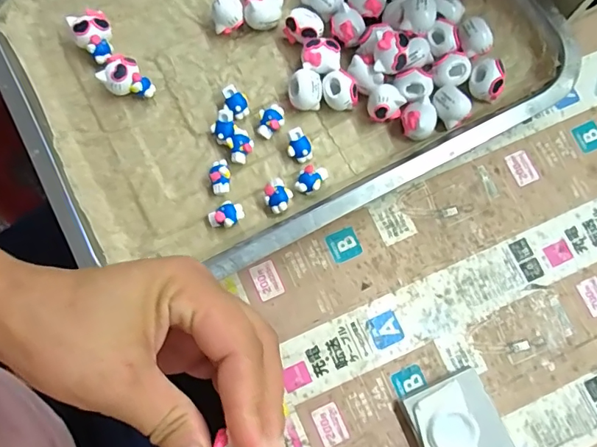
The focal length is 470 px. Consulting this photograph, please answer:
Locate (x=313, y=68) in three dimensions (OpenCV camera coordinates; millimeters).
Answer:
(10, -103, 316)

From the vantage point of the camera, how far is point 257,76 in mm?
331

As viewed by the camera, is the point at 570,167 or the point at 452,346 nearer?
the point at 452,346

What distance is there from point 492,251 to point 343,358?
121mm

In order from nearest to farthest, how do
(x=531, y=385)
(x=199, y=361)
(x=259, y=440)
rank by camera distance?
(x=259, y=440) → (x=199, y=361) → (x=531, y=385)

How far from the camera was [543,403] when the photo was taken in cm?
29.4

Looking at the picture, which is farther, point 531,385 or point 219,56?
point 219,56

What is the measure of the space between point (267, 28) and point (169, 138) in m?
0.104

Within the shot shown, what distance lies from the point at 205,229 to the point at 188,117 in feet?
0.262

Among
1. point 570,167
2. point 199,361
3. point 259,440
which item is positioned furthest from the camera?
point 570,167

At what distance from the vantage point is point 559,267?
0.313 metres

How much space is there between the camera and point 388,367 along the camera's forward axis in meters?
0.292

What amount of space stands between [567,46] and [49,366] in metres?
0.353

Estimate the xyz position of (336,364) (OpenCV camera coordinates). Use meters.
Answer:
(0.023, 0.087, 0.291)

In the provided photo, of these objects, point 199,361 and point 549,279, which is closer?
point 199,361

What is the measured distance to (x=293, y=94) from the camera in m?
0.312

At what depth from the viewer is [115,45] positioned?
0.334 meters

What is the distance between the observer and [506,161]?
0.327 meters

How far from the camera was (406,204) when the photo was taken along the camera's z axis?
1.041 feet

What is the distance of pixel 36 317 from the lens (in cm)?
18.0

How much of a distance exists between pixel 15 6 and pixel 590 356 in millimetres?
453

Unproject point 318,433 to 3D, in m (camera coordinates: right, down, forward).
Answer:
(0.012, 0.127, 0.283)

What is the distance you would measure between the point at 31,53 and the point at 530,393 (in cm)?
40.1
